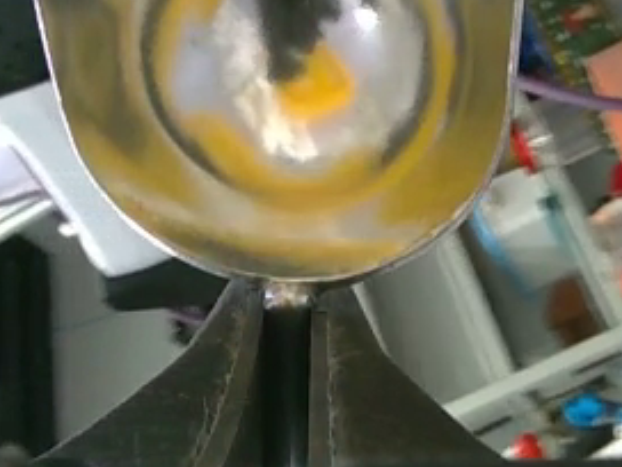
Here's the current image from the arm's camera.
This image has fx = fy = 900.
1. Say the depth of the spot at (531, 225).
91 inches
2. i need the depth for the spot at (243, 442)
3 inches
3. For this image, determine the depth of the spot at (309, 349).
4 inches
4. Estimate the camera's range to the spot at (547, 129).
37 inches
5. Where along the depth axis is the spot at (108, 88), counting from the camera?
5 inches
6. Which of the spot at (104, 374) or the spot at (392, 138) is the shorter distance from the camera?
the spot at (392, 138)
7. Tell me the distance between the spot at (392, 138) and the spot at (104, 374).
123 inches
